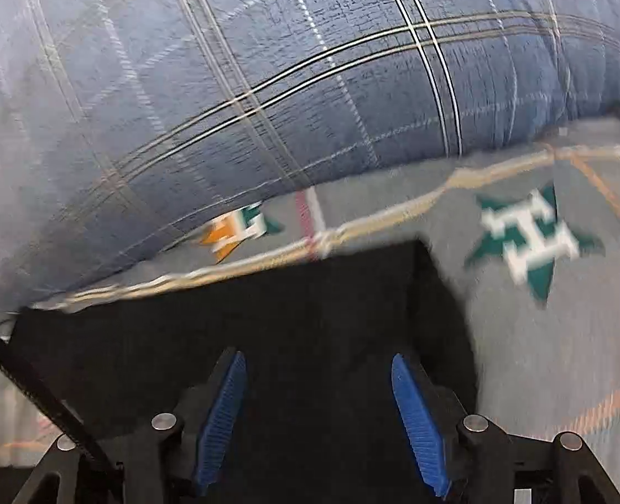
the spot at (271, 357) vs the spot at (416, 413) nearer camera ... The spot at (416, 413).
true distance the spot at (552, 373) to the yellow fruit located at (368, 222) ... Yellow fruit not found.
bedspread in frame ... Yes.
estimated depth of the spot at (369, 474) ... 14.2 cm.
